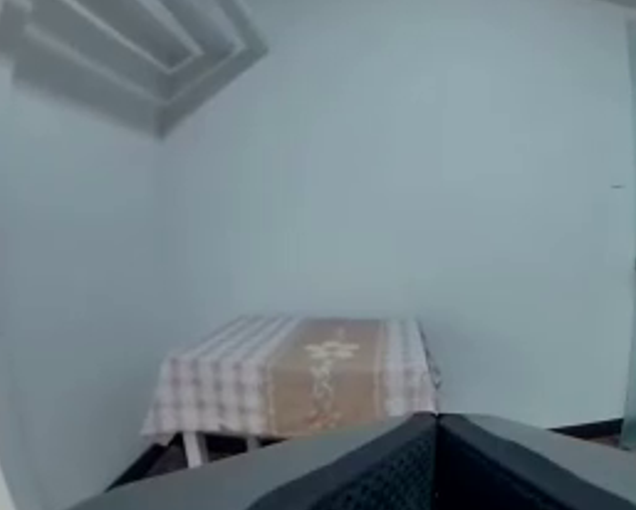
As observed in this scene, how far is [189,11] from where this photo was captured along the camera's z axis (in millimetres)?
1422

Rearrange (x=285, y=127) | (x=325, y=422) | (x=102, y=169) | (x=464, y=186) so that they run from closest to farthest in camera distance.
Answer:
1. (x=325, y=422)
2. (x=102, y=169)
3. (x=464, y=186)
4. (x=285, y=127)

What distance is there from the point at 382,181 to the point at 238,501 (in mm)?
1693

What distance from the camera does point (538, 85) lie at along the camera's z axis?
5.042ft

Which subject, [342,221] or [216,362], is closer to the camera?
[216,362]

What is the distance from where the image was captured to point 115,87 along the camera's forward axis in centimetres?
149.9

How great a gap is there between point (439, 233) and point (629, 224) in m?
1.05

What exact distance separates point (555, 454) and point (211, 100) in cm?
202.2

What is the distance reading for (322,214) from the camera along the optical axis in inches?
68.74

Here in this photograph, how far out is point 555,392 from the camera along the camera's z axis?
1597 millimetres

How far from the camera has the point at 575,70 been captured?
4.902ft

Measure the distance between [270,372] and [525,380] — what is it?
50.61 inches

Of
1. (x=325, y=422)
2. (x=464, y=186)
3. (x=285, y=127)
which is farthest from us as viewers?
(x=285, y=127)

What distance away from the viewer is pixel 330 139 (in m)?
1.73

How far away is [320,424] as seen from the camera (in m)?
1.09

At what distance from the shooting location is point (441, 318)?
1.67 metres

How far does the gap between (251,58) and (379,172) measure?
2.868 ft

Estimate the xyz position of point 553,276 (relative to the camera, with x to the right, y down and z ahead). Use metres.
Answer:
(1.127, 0.119, 1.576)

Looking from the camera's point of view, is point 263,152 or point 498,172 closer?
point 498,172

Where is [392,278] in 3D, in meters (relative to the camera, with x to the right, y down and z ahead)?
(0.335, 0.111, 1.702)

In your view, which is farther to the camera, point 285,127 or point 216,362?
point 285,127

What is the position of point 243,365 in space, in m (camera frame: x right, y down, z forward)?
(-0.225, 0.323, 1.128)

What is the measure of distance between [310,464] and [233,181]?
181.8 centimetres
